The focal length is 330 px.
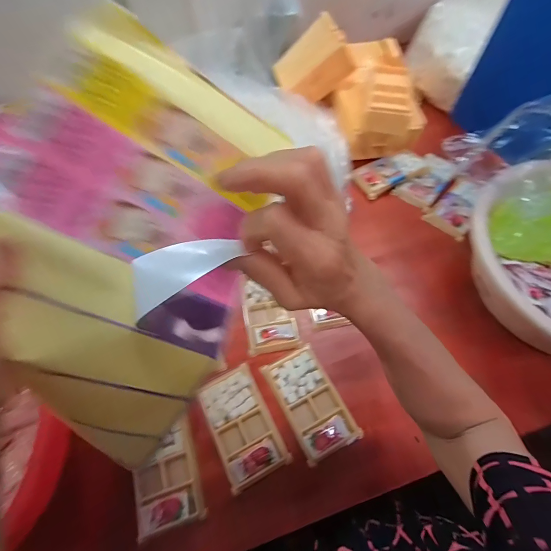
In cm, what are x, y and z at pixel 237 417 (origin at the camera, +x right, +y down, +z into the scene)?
(-5.0, 18.5, 42.9)

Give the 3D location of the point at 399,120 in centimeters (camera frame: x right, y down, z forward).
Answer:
(21.6, -26.9, 56.9)

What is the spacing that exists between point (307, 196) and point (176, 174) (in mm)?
124

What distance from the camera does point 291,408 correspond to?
0.434 meters

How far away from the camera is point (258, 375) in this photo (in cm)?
46.1

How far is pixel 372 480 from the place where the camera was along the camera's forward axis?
15.80 inches

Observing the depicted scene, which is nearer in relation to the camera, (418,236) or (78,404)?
(78,404)

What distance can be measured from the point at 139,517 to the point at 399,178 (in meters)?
0.650

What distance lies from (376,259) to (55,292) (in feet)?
1.650

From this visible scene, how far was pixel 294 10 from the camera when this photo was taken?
67.5 cm

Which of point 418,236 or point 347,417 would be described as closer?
point 347,417

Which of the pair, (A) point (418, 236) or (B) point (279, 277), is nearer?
(B) point (279, 277)

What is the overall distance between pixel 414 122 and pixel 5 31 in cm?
77.4

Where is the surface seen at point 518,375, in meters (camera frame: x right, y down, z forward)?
(0.341, 0.140, 0.461)

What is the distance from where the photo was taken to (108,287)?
0.210 metres

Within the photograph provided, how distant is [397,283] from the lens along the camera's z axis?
1.881 ft

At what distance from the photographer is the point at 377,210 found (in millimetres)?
616

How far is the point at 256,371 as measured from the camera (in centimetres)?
46.3

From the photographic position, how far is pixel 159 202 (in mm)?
240

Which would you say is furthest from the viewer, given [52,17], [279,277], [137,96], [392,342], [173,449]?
[52,17]

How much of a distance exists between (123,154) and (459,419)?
348 mm

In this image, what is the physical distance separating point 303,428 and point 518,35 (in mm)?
699

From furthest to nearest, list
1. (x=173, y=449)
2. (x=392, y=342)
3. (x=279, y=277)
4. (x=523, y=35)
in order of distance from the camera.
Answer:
(x=523, y=35) → (x=173, y=449) → (x=392, y=342) → (x=279, y=277)
